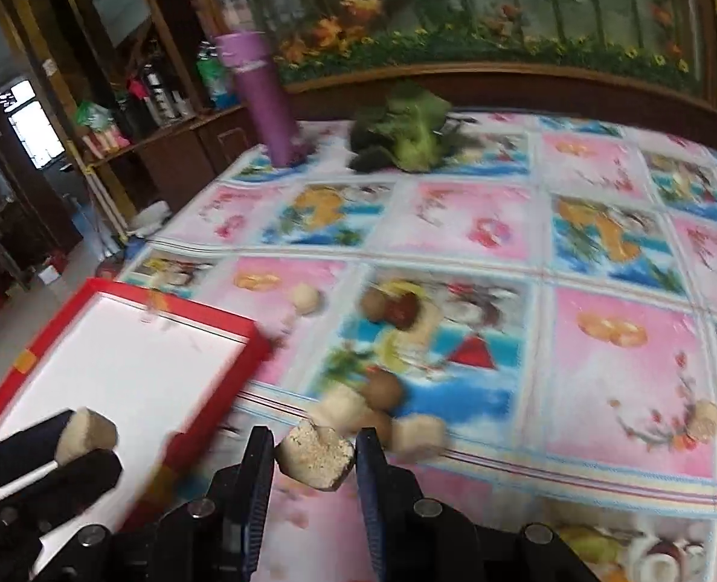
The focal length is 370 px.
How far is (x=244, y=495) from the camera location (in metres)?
0.08

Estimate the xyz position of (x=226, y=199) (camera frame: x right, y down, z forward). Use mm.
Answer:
(-176, -129, 477)

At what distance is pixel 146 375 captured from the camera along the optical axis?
252 millimetres

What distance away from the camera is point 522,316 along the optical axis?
231mm

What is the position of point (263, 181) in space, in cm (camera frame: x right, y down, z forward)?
(-12.9, -15.7, 49.8)

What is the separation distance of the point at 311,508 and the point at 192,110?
5.605 ft

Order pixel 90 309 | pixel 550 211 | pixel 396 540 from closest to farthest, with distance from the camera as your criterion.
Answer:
pixel 396 540 → pixel 550 211 → pixel 90 309

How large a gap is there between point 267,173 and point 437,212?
0.29m

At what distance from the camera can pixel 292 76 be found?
4.085 feet

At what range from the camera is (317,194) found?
423 millimetres

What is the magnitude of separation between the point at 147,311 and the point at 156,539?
30.6 cm

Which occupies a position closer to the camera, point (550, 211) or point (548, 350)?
point (548, 350)

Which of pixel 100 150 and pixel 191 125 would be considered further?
pixel 100 150

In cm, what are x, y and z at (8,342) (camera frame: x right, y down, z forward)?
(-268.7, 28.5, 191.6)

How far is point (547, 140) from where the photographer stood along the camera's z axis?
0.41m

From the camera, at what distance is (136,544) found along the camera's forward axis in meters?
0.05

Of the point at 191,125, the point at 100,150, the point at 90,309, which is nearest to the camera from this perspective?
the point at 90,309

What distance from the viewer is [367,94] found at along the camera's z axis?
1163mm

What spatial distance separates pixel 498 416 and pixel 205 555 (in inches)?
6.57

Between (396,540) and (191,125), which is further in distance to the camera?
(191,125)

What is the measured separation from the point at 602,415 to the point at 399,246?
206mm

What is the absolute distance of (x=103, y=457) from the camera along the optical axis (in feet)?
0.35

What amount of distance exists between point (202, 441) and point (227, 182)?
415 millimetres
